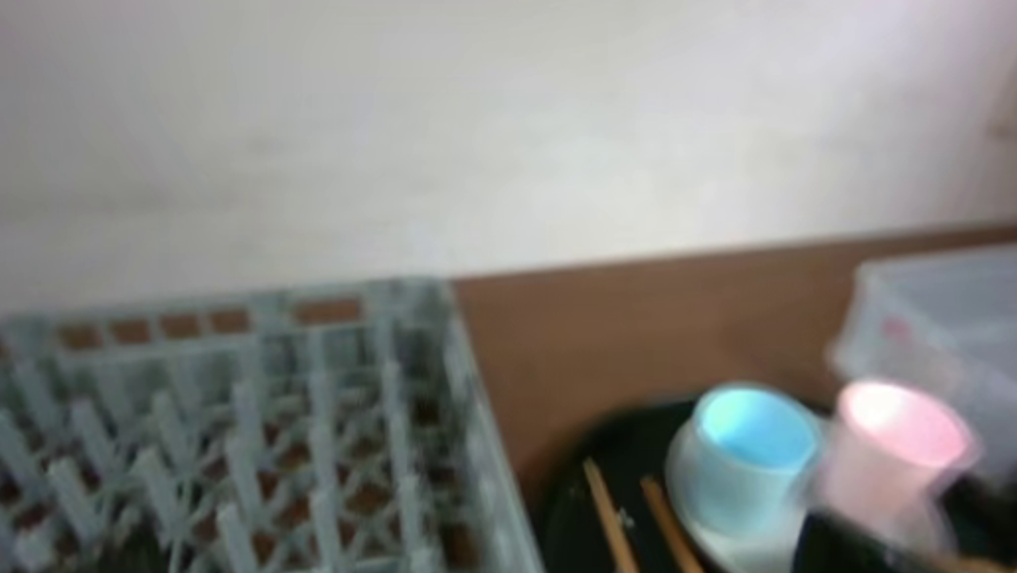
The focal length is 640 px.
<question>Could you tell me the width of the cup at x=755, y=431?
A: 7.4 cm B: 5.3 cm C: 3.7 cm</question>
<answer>A</answer>
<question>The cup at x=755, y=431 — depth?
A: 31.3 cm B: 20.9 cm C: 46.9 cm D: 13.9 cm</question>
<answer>C</answer>
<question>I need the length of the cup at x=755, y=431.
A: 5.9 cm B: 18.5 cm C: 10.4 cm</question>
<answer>C</answer>
